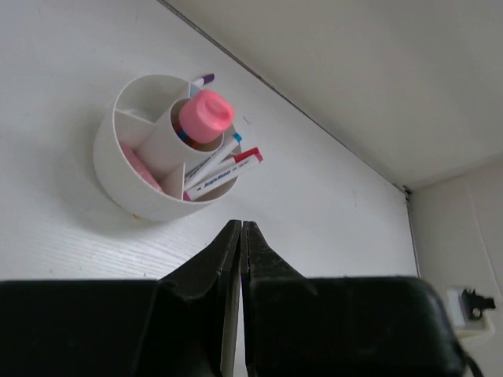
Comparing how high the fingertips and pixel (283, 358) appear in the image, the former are higher.
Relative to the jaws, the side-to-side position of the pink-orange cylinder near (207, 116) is 4 centimetres left.
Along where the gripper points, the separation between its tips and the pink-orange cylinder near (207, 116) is 15 centimetres.
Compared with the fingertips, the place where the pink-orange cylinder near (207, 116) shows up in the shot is higher.
